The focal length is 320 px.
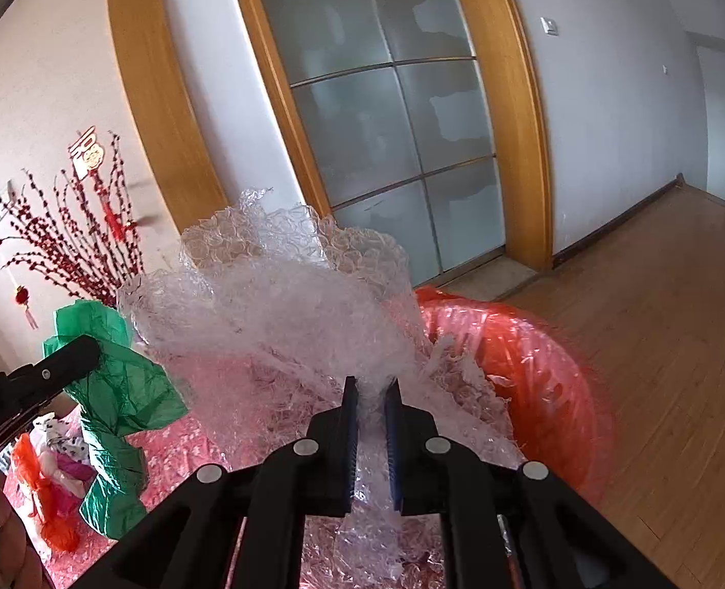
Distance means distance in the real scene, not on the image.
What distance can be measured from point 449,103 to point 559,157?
55.3 centimetres

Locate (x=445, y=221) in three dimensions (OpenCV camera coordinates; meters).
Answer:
(0.385, -0.342, 1.418)

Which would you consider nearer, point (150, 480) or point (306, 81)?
point (150, 480)

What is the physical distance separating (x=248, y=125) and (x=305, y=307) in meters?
0.791

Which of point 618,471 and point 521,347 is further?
point 618,471

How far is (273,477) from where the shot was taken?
0.063 meters

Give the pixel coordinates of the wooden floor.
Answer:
[679, 332]

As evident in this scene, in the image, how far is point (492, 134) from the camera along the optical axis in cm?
127.3

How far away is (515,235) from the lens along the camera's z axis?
1468mm

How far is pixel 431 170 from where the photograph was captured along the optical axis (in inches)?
50.52

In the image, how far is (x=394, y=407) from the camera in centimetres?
9.4

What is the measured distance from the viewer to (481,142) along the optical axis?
4.251ft

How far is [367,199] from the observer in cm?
124.9

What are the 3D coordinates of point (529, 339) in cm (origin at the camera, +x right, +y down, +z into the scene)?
(14.7, 3.9, 25.0)

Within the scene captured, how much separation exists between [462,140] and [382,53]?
53.2 cm

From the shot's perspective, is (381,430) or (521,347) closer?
(381,430)

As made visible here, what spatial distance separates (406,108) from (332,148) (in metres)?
0.358

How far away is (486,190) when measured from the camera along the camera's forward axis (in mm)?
1419

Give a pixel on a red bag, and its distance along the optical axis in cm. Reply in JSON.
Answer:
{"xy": [541, 362], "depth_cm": 24.0}
